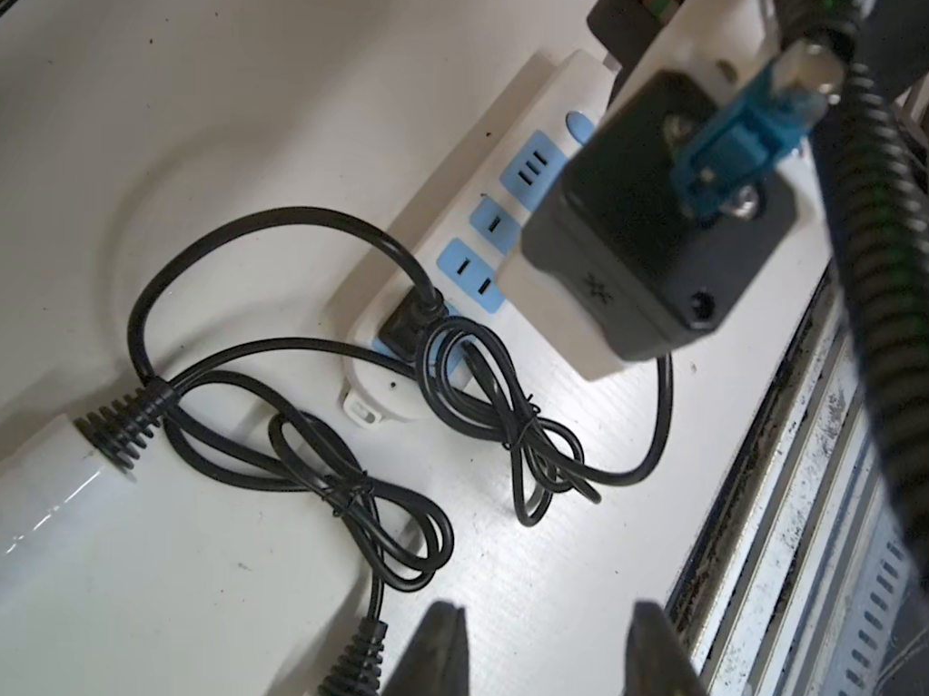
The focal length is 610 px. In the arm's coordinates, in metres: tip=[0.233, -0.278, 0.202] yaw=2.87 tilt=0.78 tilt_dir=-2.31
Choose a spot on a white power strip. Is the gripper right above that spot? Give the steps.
White power strip: pixel (468, 240)
Where the gripper would land: (373, 510)
Gap right in the picture: about 0.032 m
Gap up in the picture: about 0.105 m
Picture right, in the arm's axes = (cos(yaw), sin(yaw)) = (cos(2.87), sin(2.87)) = (-0.963, 0.268)
Picture up, in the arm's axes = (-sin(yaw), cos(yaw)) = (-0.268, -0.963)
Move = gap right * picture right + gap up * picture up = 0.032 * (-0.963, 0.268) + 0.105 * (-0.268, -0.963) = (-0.059, -0.093) m
New position = tip + move = (0.233, -0.278) + (-0.059, -0.093) = (0.174, -0.371) m
Distance to move = sqrt((-0.059)^2 + (-0.093)^2) = 0.110 m
Lined up (within 0.02 m)? 0.110 >= 0.02, so no
